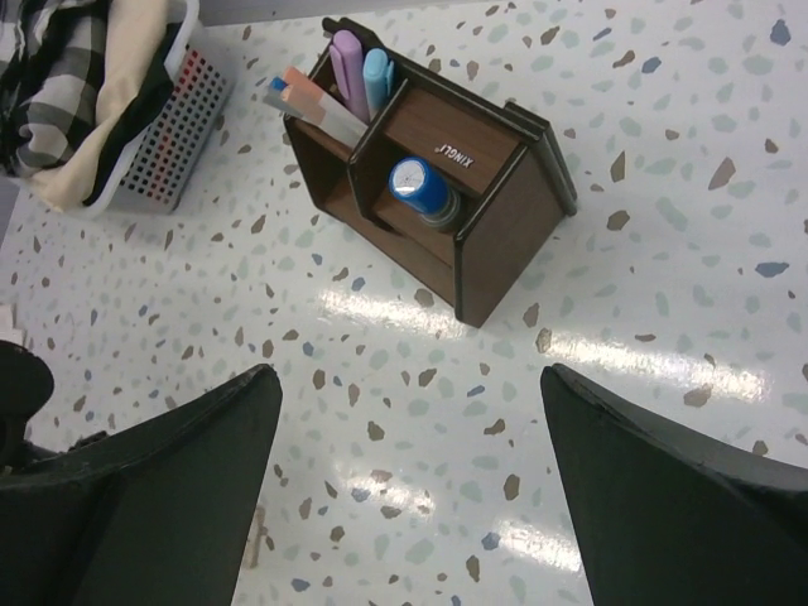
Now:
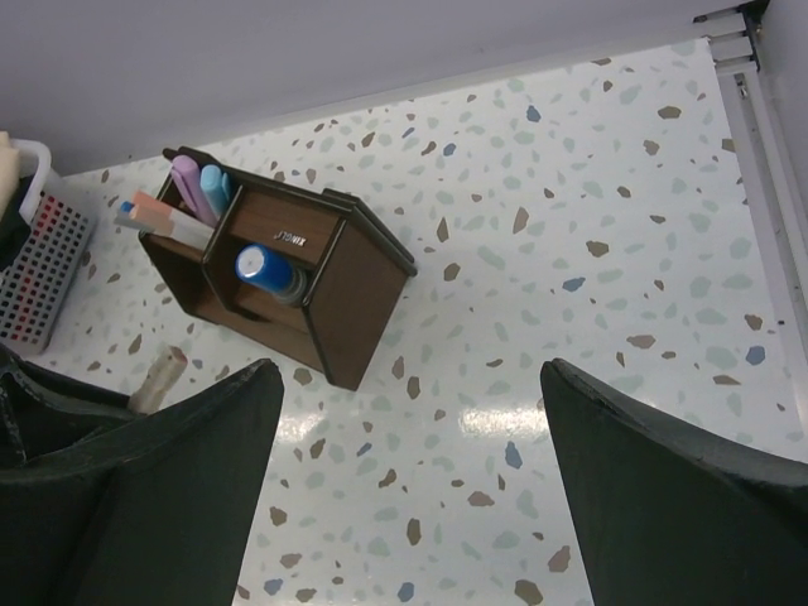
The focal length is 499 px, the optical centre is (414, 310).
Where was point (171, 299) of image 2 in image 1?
[299, 185]
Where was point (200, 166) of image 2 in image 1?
[364, 47]
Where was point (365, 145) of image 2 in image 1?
[544, 42]
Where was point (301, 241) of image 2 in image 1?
[466, 162]
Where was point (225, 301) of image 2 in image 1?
[363, 207]
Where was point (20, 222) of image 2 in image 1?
[164, 77]
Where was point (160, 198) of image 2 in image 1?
[312, 78]
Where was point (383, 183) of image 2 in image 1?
[557, 95]
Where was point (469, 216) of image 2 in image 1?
[656, 156]
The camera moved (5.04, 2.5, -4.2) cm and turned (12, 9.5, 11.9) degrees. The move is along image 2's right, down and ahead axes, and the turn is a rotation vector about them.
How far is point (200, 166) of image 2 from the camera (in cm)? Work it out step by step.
Same point in image 1: (364, 47)
Lens distortion: small
With the camera's turn undone = (364, 47) rotated by (-12, -9.5, -11.9) degrees = (245, 184)
Disparity in x = 245 - 200 = 45 px
Pixels from centre = 245 - 414 = -169 px
Depth = (focal length · move right - pixels from centre · move ahead) / disparity = (499 · 5.04 - (-169) · (-4.2)) / 45 = (2514.96 - 709.8) / 45 = 1805.16 / 45 = 40.1 cm
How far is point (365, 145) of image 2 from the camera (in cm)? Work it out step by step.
Same point in image 1: (544, 42)
Lens distortion: small
With the camera's turn undone = (544, 42) rotated by (-12, -9.5, -11.9) degrees = (410, 158)
Disparity in x = 410 - 365 = 45 px
Pixels from centre = 410 - 414 = -4 px
Depth = (focal length · move right - pixels from centre · move ahead) / disparity = (499 · 5.04 - (-4) · (-4.2)) / 45 = (2514.96 - 16.8) / 45 = 2498.16 / 45 = 55.5 cm
